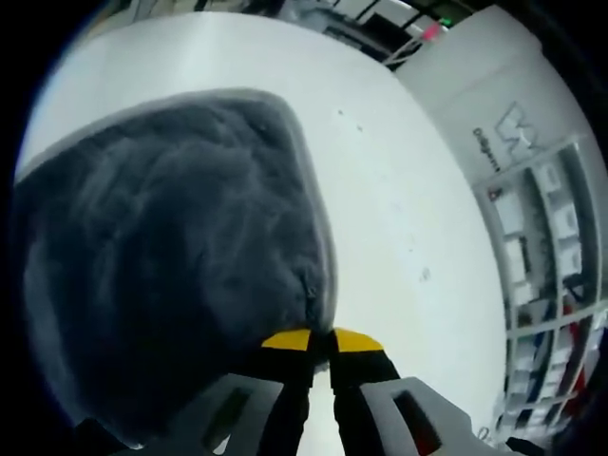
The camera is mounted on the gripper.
[INFO] the surface at [268, 78] distance from lens: 18.5 cm.
[INFO] deeper of the surface at [424, 250] and the surface at [160, 232]: The surface at [424, 250].
[INFO] nearer to lens (the surface at [305, 117] / the surface at [428, 90]): The surface at [305, 117].
